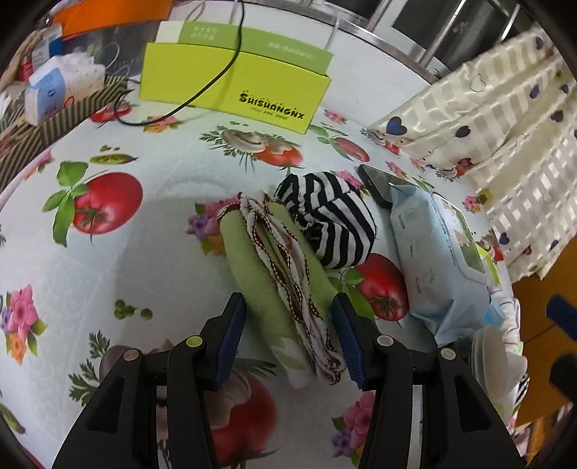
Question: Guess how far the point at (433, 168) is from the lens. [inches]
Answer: approximately 19.0in

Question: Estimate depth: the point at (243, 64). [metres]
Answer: approximately 0.212m

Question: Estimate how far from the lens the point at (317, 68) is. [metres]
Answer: approximately 0.219m

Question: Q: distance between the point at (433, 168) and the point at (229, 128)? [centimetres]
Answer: approximately 53.1cm

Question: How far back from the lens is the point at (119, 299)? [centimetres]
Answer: approximately 10.0cm

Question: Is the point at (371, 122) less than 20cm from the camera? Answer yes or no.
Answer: no

